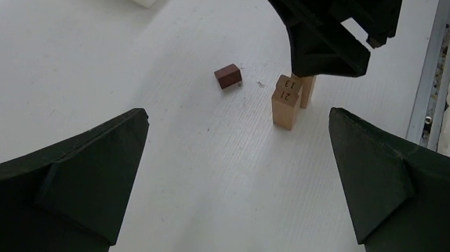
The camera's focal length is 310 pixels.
Question: does the dark reddish-brown wooden cube at pixel (228, 75) fall within 3.8 inches of gripper tips
a. No b. Yes
Answer: a

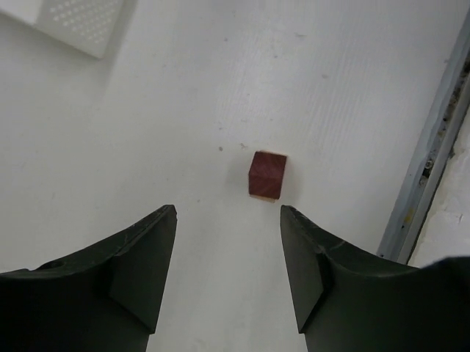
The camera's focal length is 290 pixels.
Question: does the small dark reddish-brown wooden block at pixel (268, 165) fall within 2 inches of gripper tips
a. Yes b. No
Answer: b

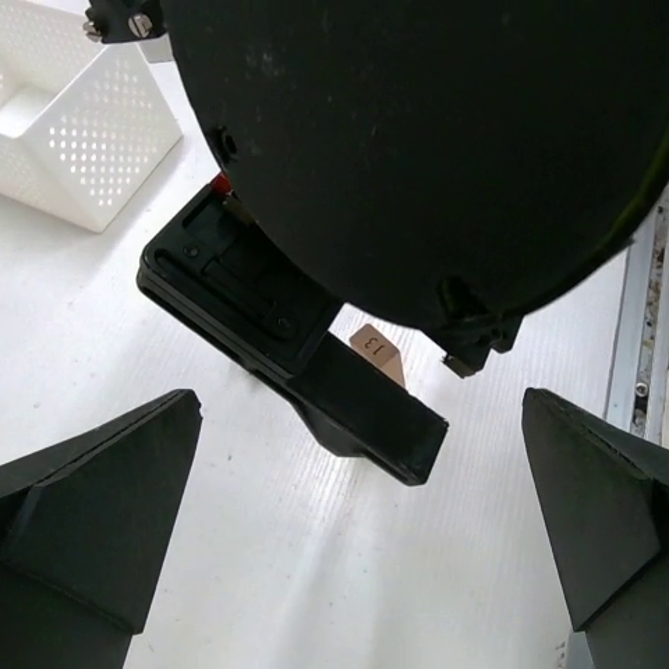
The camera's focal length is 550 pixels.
Question: does the perforated white basket at pixel (53, 119) fall within 20 inches of gripper tips
a. Yes b. No
Answer: a

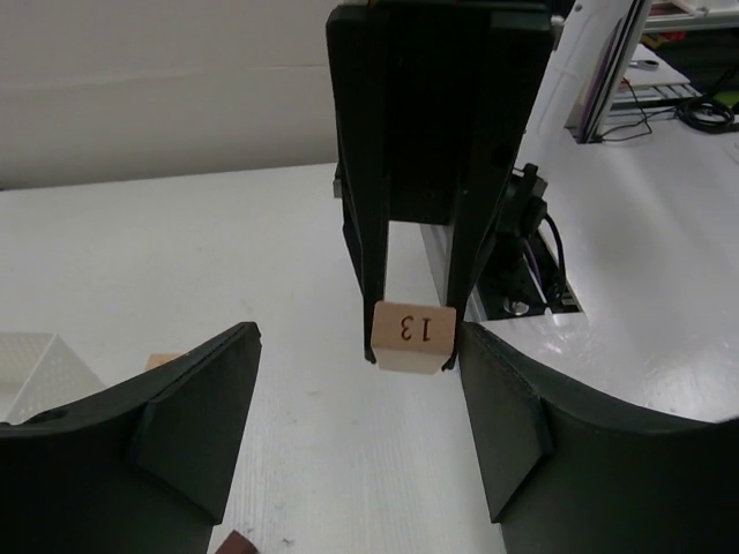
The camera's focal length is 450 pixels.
Question: does the numbered tan block at pixel (411, 335) fall within 2 inches of gripper tips
a. No b. Yes
Answer: b

